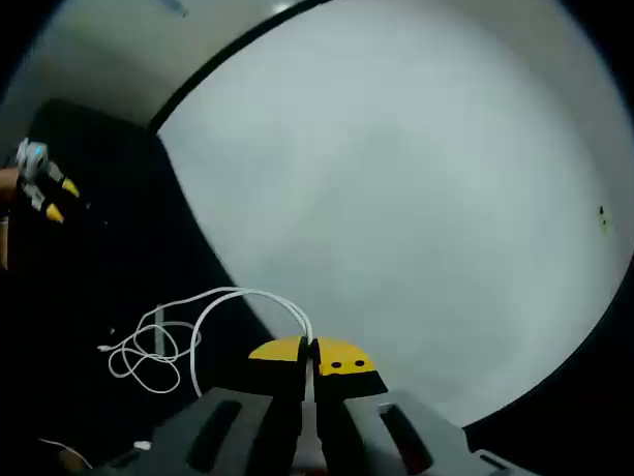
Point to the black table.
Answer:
[77, 299]

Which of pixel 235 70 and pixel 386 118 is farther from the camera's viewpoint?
pixel 235 70

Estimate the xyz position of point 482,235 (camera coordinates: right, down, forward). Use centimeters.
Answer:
(49.0, -0.8, 51.1)

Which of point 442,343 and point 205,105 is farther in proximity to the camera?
point 205,105

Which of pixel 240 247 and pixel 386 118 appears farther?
pixel 240 247

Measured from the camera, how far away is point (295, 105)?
0.613 m

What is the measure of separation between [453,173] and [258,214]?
24.03 inches

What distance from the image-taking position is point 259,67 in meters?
0.629

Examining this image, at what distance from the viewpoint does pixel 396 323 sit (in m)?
0.599

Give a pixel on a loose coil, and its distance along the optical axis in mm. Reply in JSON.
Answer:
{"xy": [144, 355], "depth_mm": 257}

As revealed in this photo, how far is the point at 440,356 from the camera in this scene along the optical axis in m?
0.569

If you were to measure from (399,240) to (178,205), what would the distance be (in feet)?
2.270

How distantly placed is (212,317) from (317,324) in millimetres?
331

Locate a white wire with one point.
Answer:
(206, 308)

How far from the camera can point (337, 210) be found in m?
0.611

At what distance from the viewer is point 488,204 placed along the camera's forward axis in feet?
1.634

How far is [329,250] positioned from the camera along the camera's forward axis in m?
0.628

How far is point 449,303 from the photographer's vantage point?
1.810 ft

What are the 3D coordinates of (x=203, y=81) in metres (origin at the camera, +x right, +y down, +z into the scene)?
(-0.508, -0.707, 0.692)

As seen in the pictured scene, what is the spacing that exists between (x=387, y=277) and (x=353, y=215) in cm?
20.2
